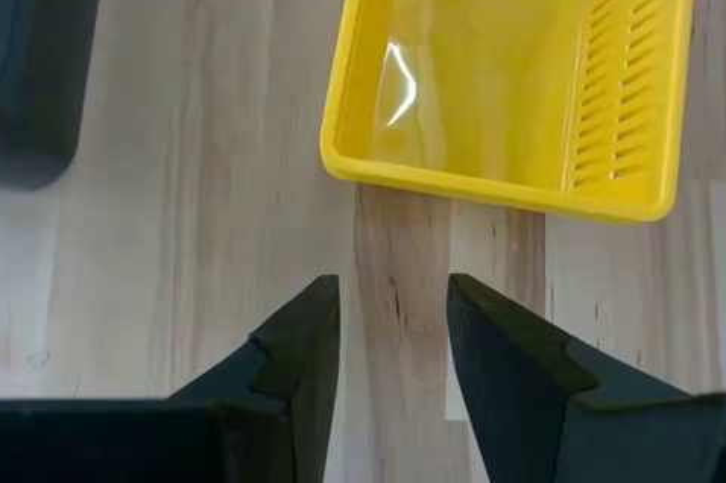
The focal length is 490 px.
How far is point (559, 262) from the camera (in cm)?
22.3
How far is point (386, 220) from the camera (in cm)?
22.3
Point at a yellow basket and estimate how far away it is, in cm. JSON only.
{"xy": [508, 90], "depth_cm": 22.9}
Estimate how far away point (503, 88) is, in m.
0.229
